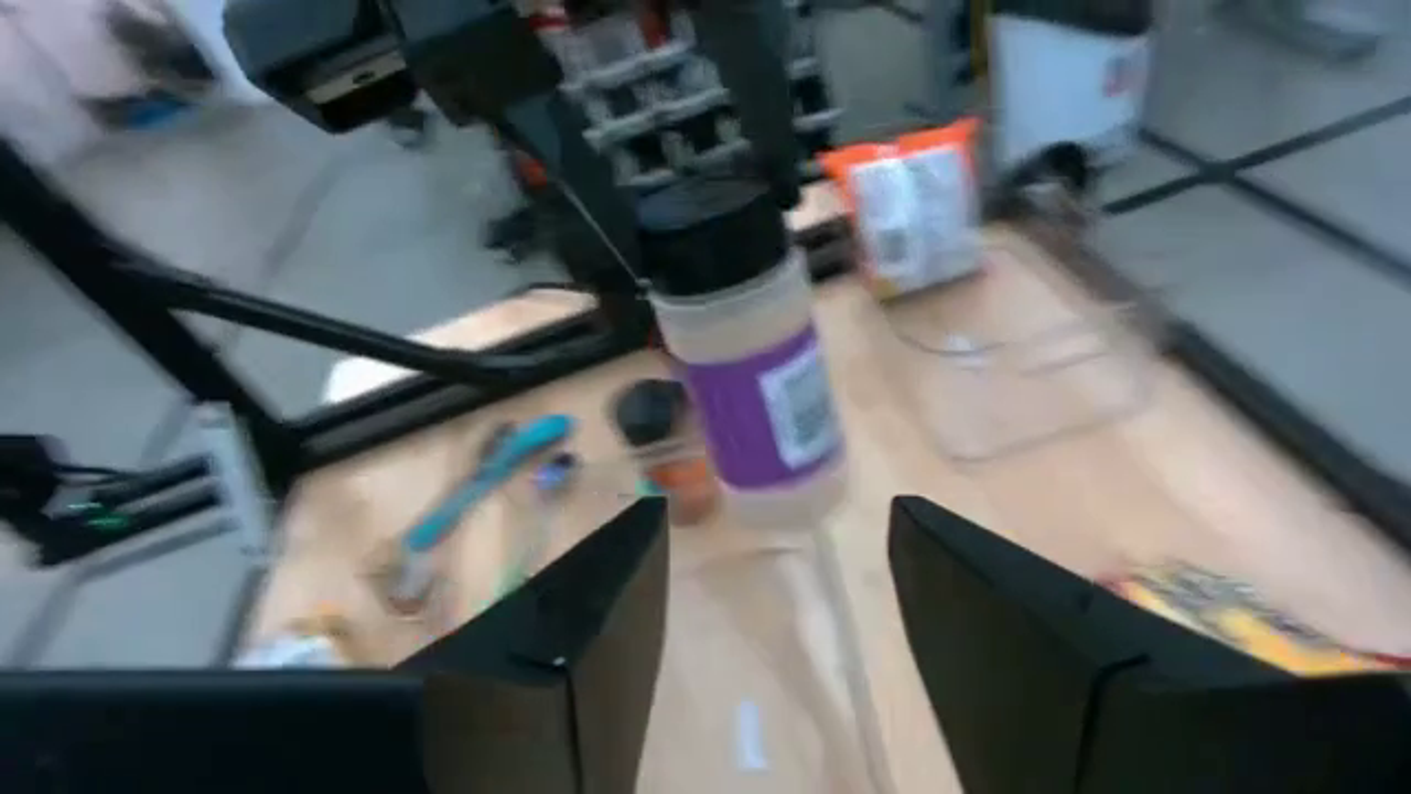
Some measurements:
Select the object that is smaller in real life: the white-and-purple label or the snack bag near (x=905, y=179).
The white-and-purple label.

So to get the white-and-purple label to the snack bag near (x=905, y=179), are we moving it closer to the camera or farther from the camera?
Farther.

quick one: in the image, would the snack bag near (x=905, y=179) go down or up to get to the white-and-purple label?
Down.

